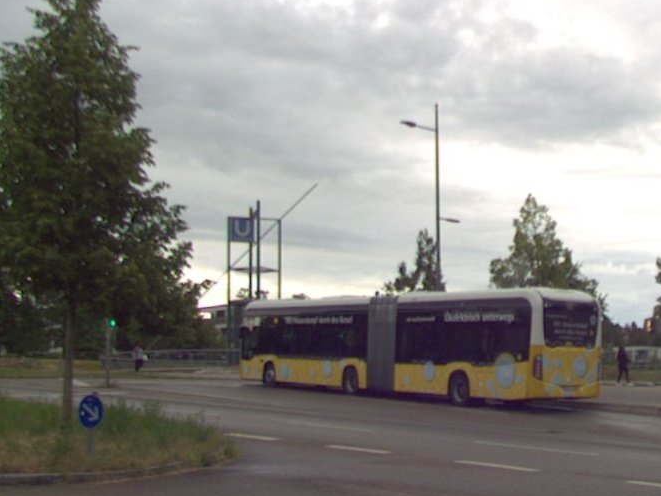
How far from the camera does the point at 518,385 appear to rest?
86.9ft

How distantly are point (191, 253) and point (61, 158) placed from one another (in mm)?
2425

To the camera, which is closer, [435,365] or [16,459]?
[16,459]

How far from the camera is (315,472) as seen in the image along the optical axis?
1289cm

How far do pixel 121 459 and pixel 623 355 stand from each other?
3073cm

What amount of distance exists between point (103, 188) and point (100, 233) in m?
0.92

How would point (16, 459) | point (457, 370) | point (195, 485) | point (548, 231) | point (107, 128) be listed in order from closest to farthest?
point (195, 485), point (16, 459), point (107, 128), point (457, 370), point (548, 231)

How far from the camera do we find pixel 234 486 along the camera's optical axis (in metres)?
11.5

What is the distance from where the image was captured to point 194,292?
54.0 ft

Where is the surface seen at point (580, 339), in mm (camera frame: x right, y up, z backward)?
(6914, -2447, -26823)

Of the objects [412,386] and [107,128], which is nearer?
[107,128]

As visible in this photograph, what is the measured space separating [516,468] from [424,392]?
649 inches

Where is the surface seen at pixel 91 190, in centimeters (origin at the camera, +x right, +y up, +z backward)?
(-347, 79, -1553)

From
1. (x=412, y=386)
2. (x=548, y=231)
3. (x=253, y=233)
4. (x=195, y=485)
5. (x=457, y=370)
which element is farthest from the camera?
(x=253, y=233)

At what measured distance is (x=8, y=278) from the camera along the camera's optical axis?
52.0 ft

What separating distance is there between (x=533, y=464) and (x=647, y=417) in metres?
12.7

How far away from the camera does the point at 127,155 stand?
50.6 feet

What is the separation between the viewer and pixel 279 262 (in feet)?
235

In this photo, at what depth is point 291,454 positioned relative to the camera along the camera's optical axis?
1612cm

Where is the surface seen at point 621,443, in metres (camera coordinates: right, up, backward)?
(5.85, -3.81, -19.31)

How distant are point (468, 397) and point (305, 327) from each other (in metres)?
9.88

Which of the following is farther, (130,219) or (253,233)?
(253,233)

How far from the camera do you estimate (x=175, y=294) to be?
53.3 feet
